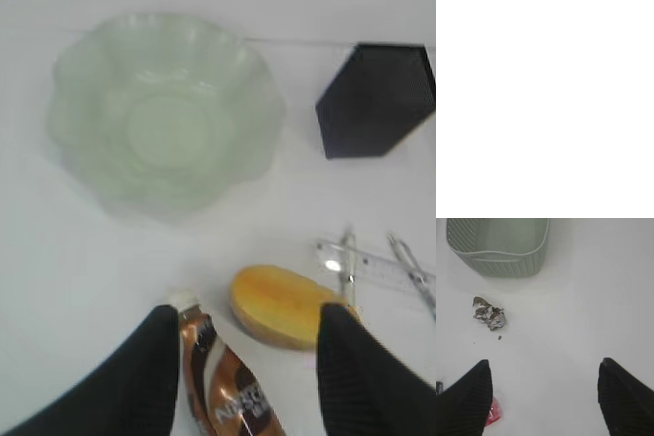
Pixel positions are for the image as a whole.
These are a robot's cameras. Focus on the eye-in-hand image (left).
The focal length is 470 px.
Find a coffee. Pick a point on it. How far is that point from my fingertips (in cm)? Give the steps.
Where the fingertips would meet: pixel (249, 338), depth ≈ 12.0 cm
Coffee: pixel (232, 394), depth ≈ 35.3 cm
Forward = object depth − fingertip depth = 35.3 − 12.0 = 23.3 cm
Right of the fingertips ≈ -0.9 cm
Down from the fingertips ≈ 10.2 cm
Total distance = √(forward² + right² + down²) = √(23.3² + (-0.9)² + 10.2²) = 25.5 cm
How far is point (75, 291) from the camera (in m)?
0.405
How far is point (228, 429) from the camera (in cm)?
34.6
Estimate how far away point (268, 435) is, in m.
0.349
